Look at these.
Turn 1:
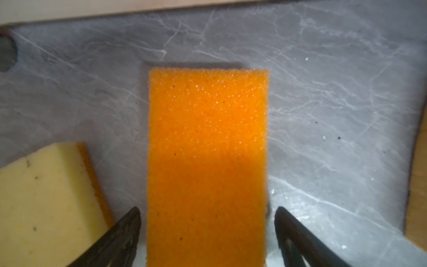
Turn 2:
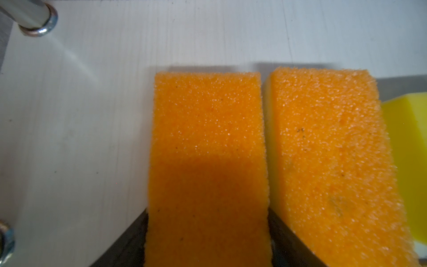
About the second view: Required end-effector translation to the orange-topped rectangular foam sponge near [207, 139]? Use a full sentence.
For the jaws to reach the orange-topped rectangular foam sponge near [207, 139], they need to travel 0.001 meters right, 0.043 meters up and 0.018 meters forward.
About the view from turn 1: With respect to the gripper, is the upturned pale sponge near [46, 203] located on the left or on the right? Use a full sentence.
In the photo, the upturned pale sponge near [46, 203] is found to the left of the gripper.
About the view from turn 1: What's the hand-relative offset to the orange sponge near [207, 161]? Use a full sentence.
Using the gripper's own axes, the move from the fingertips to the orange sponge near [207, 161] is 0.001 meters right, 0.035 meters up and 0.007 meters forward.
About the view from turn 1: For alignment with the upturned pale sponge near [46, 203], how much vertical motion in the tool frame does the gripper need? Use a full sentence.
On the wrist cam picture, the upturned pale sponge near [46, 203] is away from where the fingers aim, vertically, by 0.015 meters up.
